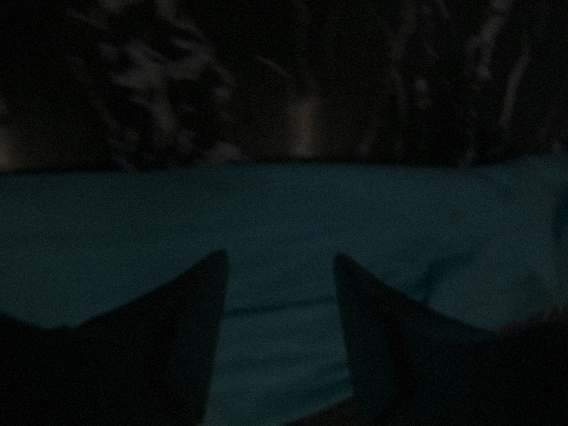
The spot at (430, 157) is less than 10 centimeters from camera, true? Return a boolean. false
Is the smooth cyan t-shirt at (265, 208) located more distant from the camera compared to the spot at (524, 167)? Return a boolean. false
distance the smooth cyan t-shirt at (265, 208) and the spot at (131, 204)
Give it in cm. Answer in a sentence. It comes to 7.2 centimeters.
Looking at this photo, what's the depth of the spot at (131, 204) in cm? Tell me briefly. Estimated at 17.0 centimeters.
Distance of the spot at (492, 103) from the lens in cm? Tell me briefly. 25.4 centimeters from the camera.
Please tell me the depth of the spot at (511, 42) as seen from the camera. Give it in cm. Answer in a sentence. The camera is 23.9 centimeters from the spot at (511, 42).
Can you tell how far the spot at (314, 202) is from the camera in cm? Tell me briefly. Depth: 21.6 centimeters.
